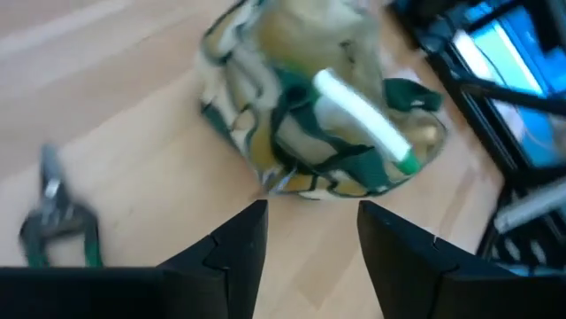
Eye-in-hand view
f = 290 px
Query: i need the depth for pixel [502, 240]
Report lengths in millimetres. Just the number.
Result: 629
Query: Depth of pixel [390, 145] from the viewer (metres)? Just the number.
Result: 0.186
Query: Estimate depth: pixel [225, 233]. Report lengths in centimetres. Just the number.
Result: 7.5
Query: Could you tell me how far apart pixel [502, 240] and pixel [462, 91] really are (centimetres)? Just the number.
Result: 36.8
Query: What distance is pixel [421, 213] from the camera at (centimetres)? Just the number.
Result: 41.7
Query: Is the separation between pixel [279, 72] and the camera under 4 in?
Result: no
